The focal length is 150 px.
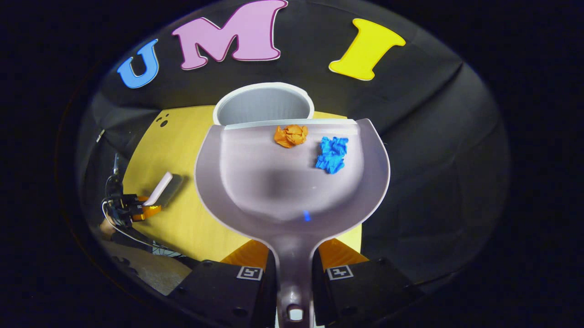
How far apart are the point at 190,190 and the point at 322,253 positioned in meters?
0.506

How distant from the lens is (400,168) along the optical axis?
1.868 feet

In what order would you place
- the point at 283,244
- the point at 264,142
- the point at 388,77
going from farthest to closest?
the point at 388,77
the point at 264,142
the point at 283,244

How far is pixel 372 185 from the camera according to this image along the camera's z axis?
141 millimetres

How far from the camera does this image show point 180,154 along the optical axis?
1.584ft

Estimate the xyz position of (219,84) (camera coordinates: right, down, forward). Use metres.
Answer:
(-0.316, -0.404, 0.472)

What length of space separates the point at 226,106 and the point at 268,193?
317 millimetres

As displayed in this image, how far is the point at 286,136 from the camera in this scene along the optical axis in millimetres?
173

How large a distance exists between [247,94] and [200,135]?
0.325m

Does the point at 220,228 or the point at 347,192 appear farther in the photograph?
the point at 220,228

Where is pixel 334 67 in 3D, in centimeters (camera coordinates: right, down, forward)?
(13.8, -37.7, 36.1)

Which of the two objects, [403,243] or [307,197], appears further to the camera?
[403,243]

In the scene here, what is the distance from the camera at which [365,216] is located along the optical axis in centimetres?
11.3

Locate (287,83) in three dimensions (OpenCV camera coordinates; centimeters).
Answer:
(-1.9, -37.2, 47.8)

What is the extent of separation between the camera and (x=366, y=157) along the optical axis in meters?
0.164

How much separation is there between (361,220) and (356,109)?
2.067ft

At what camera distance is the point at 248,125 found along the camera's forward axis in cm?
17.8

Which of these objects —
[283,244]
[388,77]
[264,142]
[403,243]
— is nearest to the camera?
[283,244]

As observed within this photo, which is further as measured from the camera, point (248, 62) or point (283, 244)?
point (248, 62)

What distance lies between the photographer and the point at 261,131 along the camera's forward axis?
7.10 inches

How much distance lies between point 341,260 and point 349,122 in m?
0.176

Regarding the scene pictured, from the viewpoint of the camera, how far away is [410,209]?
0.493 meters

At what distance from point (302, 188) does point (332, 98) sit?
539mm
